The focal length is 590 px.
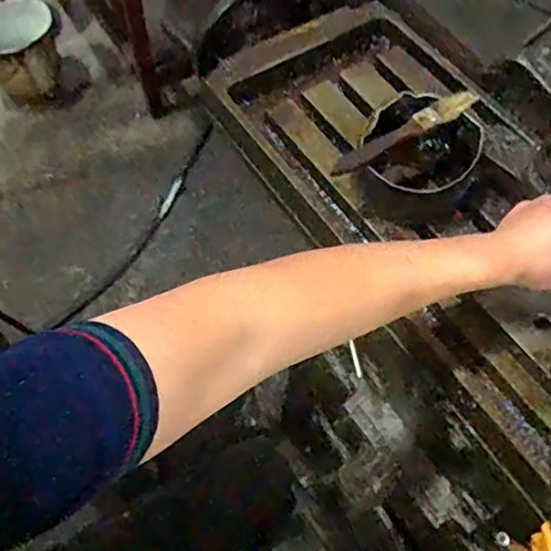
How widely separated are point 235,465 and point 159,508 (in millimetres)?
88

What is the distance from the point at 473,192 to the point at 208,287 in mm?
323

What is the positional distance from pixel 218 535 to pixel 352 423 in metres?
0.182

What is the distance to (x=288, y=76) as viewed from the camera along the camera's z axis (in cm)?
65.3

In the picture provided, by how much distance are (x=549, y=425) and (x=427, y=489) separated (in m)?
0.188

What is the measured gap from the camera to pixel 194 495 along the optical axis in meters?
0.612

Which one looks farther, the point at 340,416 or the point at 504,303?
the point at 340,416

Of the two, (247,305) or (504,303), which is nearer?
(247,305)

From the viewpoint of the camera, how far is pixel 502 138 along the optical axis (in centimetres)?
53.2

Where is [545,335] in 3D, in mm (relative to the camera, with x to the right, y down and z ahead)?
(212, 47, 459)

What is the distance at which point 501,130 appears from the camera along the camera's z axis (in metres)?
0.534

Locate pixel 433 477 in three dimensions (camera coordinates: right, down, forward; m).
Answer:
(0.159, 0.204, 0.590)

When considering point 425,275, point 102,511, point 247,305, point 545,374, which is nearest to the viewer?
point 247,305

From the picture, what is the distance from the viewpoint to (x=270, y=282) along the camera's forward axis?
0.327 meters

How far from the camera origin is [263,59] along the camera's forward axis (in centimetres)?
63.2

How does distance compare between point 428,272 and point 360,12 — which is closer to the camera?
point 428,272

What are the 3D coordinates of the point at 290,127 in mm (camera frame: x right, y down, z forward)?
(16, -153, 605)

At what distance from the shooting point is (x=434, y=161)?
557 millimetres

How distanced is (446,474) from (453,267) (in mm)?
290

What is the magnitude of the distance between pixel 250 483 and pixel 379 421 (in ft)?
0.499

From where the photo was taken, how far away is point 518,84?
0.636 meters

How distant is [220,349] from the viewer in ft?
1.008

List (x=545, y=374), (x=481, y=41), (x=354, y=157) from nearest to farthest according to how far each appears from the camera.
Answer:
1. (x=545, y=374)
2. (x=354, y=157)
3. (x=481, y=41)
